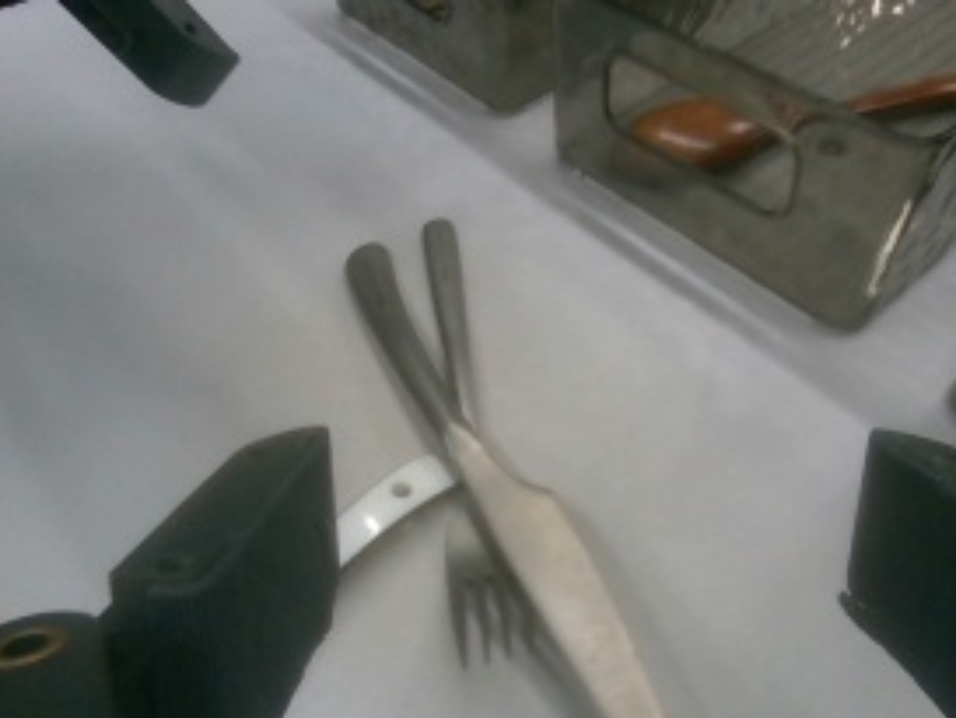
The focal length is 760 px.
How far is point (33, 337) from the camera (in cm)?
28.3
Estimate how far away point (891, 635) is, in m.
0.092
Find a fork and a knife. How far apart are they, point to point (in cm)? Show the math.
Fork: pixel (485, 597), depth ≈ 20.9 cm
Knife: pixel (527, 523), depth ≈ 20.9 cm
Gap in the image plane ≈ 2.3 cm
Depth gap = 20.9 - 20.9 = 0.0 cm
Straight-line distance = √(gap in the image plane² + depth gap²) = √(2.3² + 0.0²) = 2.3 cm
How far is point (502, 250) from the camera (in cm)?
29.6
